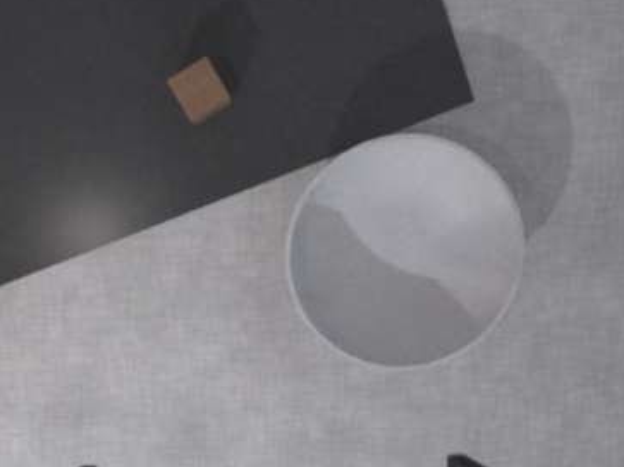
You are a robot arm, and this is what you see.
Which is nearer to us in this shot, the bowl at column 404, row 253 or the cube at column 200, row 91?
The cube
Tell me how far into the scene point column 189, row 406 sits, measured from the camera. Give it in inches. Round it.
16 inches
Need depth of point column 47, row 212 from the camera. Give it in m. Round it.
0.38 meters
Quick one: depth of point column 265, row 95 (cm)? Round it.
40 centimeters
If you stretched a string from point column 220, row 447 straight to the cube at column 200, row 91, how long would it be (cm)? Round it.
26 centimeters
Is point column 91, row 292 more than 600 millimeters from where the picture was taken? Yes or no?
No
